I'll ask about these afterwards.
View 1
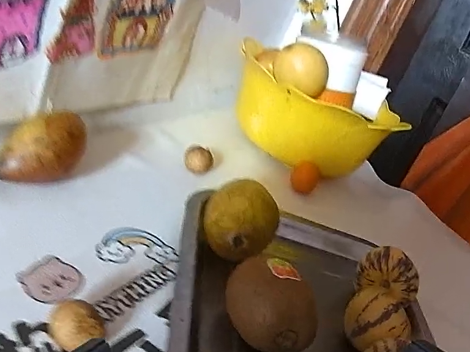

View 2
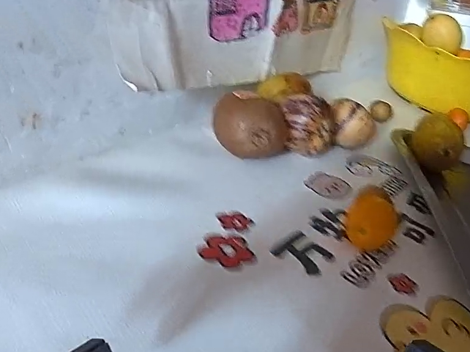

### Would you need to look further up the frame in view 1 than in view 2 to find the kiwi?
no

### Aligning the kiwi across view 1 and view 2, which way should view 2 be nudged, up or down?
down

